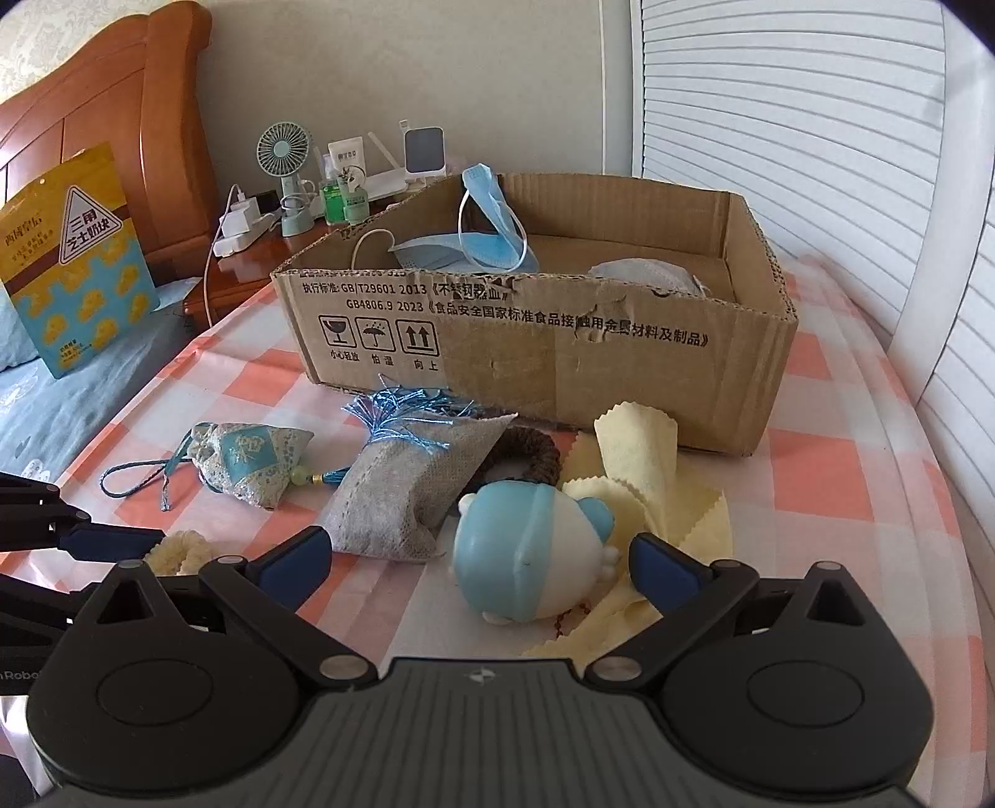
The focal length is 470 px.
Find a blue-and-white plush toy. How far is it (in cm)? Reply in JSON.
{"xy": [530, 554], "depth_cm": 12.6}
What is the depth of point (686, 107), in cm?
55.9
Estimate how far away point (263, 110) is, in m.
0.707
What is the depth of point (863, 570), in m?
0.138
